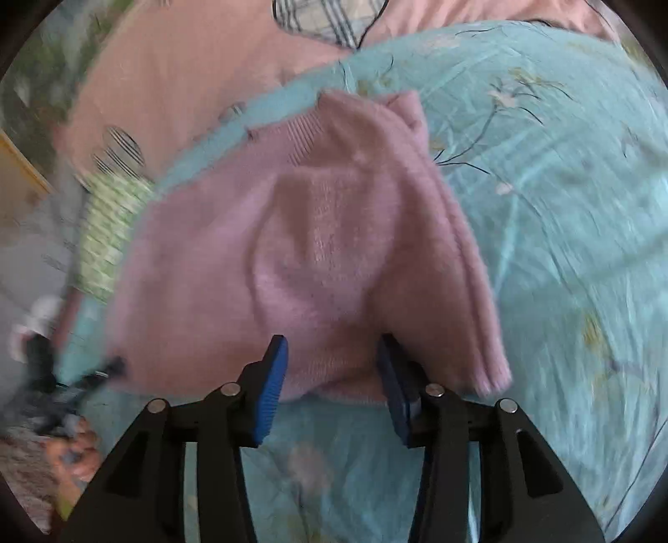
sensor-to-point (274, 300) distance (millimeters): 143
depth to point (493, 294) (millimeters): 101
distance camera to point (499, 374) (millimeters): 76
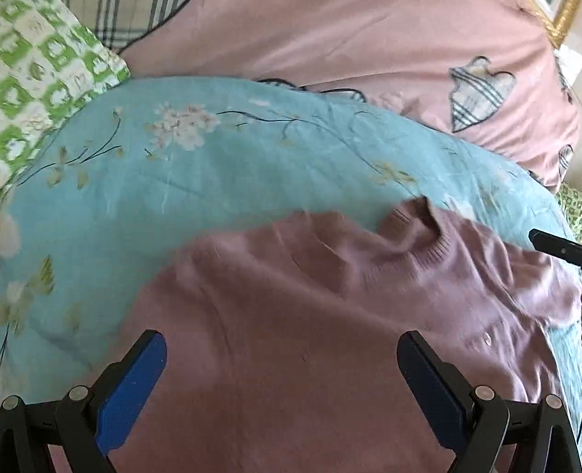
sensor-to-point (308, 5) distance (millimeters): 257
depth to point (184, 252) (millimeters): 182
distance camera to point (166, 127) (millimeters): 256
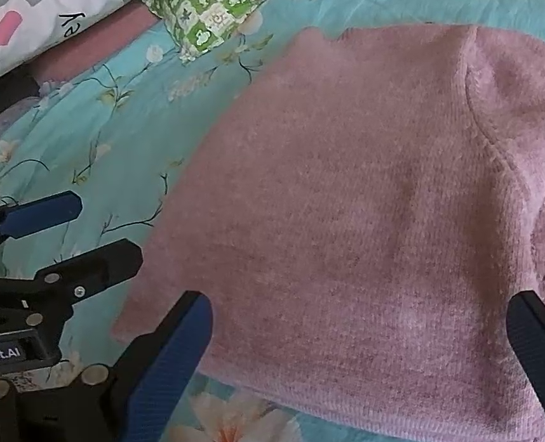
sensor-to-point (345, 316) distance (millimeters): 150
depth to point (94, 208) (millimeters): 369
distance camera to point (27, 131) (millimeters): 506
